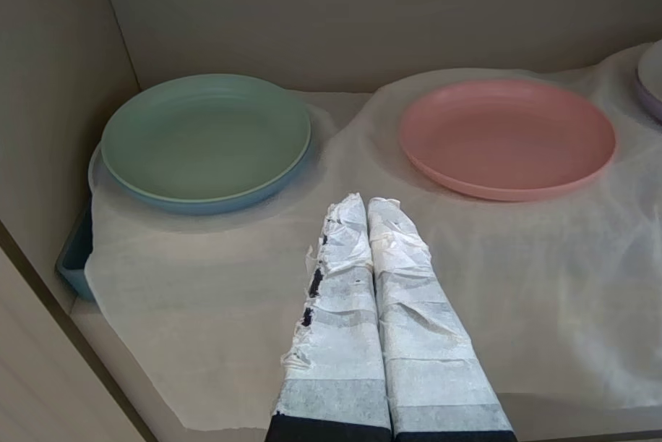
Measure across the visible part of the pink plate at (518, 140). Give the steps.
Real span ≈ 19.4 cm
Edges: (400, 140), (614, 140)
Span in pixels = 614 − 400 = 214 px
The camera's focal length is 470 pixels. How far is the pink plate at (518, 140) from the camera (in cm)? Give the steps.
Distance from the camera = focal length × real span / span in pixels = 470 × 19.4 / 214 = 42.6 cm
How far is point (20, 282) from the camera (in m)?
0.370
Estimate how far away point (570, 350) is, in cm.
44.4
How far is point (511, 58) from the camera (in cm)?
62.1
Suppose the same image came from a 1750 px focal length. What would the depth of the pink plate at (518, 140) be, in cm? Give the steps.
Distance from the camera = focal length × real span / span in pixels = 1750 × 19.4 / 214 = 158.6 cm
